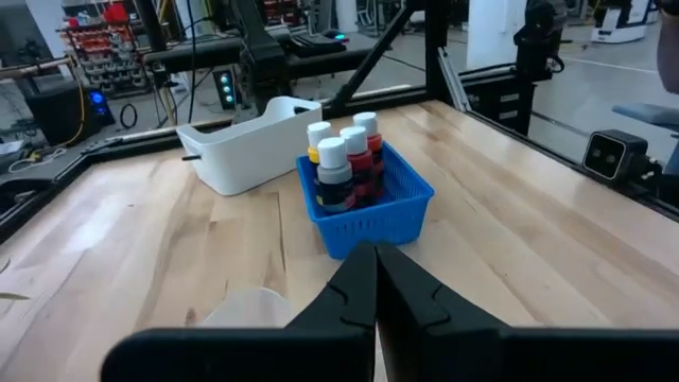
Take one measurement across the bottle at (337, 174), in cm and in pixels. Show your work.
Real size ~ 3.2 cm
Opposite edges: (318, 177), (351, 173)
Apparent size = sqrt((351 - 318)**2 + (177 - 173)**2) = 33 px
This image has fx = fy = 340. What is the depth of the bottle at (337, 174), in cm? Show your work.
Depth = focal length * real size / apparent size = 340 * 3.2 / 33 = 33.0 cm
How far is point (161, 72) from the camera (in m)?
1.125
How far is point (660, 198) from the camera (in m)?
0.345
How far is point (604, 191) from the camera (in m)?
0.373
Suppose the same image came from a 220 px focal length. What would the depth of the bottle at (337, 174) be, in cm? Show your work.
Depth = focal length * real size / apparent size = 220 * 3.2 / 33 = 21.3 cm
